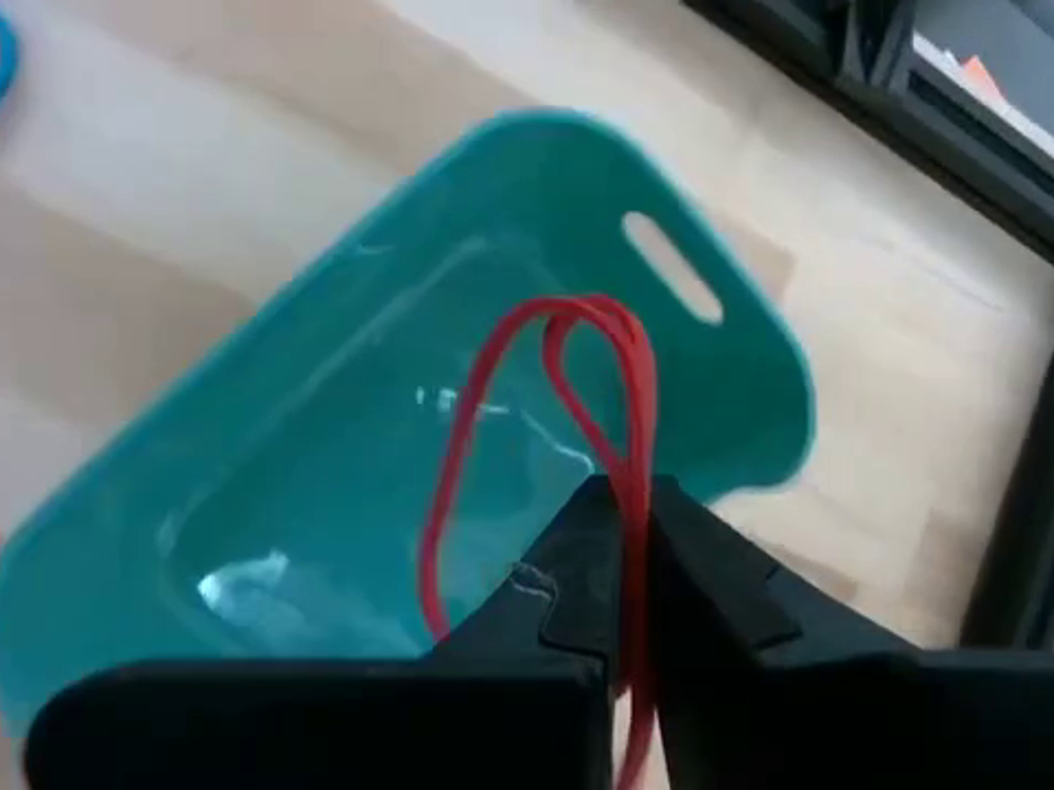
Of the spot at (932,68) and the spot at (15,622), the spot at (15,622) is higher.
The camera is 20.0 centimeters above the table.
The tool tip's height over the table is 9.9 centimeters.
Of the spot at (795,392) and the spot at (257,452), the spot at (257,452) is lower.
